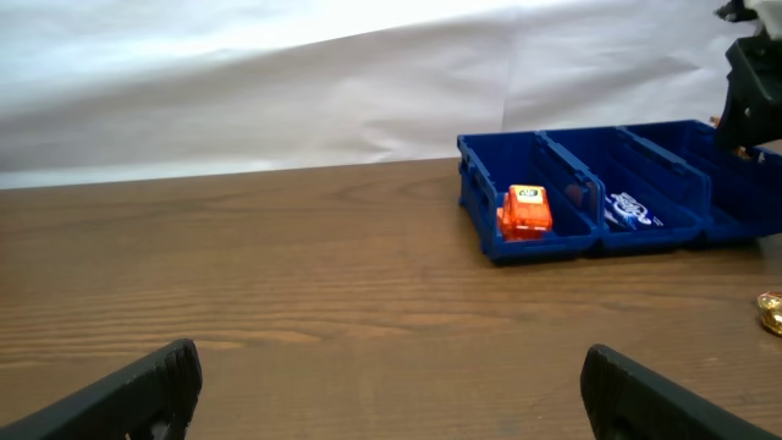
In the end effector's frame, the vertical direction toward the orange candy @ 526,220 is down.
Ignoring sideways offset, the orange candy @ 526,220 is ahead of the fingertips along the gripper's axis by 286 mm.
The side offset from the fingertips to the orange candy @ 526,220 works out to 123 mm right.
